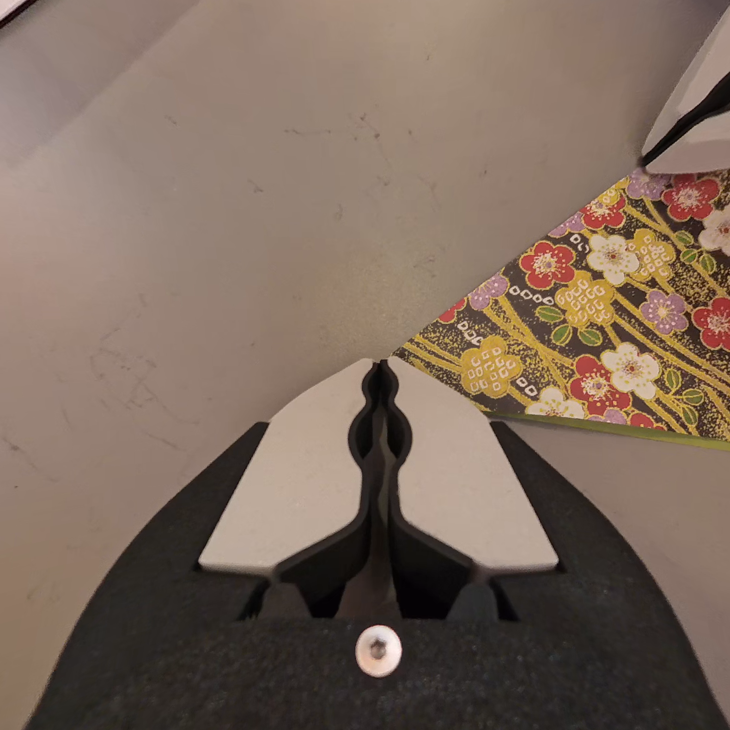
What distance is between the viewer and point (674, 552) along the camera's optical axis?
11.9 cm

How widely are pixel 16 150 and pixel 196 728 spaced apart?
246mm

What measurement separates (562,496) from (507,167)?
14.4 centimetres

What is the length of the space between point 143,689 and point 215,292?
0.463 ft

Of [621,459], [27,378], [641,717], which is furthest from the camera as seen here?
[27,378]

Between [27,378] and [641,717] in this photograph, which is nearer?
[641,717]

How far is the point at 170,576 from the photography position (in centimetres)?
6.1

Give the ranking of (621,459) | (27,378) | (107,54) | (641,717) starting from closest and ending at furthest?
1. (641,717)
2. (621,459)
3. (27,378)
4. (107,54)

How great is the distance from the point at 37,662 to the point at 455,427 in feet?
0.575

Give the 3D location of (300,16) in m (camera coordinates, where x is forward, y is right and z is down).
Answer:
(0.191, -0.029, -0.162)

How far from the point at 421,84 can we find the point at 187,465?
192 mm

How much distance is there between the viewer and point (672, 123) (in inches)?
5.44

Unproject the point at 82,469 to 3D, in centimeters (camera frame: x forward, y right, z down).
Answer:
(15.0, -11.0, 4.3)

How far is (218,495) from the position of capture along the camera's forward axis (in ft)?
0.247

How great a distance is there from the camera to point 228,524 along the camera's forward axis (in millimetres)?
69

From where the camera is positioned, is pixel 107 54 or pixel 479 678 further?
pixel 107 54

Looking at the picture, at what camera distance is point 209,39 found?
0.193 m

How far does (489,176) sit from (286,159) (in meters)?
0.088

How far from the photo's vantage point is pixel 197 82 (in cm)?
18.8

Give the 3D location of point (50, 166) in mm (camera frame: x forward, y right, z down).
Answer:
(185, -141, -88)

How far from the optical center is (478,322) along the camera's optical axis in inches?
5.79

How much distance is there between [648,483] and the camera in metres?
0.126
